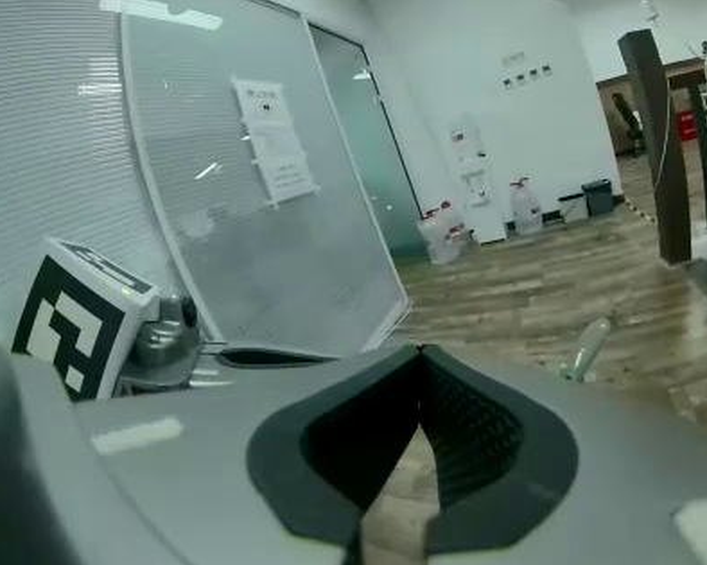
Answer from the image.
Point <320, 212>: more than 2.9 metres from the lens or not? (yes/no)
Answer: No
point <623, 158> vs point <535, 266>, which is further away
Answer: Point <623, 158>
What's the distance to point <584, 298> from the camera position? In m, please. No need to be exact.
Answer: 1.2 metres
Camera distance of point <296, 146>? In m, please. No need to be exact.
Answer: 1.4 metres
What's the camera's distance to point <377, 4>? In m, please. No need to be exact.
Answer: 2.0 metres
